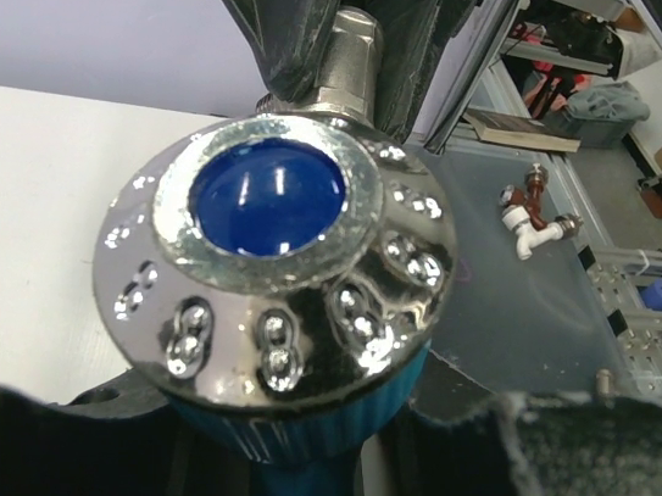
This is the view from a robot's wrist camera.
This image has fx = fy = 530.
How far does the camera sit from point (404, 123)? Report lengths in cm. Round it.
15 cm.

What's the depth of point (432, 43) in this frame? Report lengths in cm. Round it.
16 cm.

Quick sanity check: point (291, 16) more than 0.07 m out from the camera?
Yes.

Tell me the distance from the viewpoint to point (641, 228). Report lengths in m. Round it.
2.39 m.

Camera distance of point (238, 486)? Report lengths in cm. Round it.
9 cm.

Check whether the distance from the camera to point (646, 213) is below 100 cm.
No.

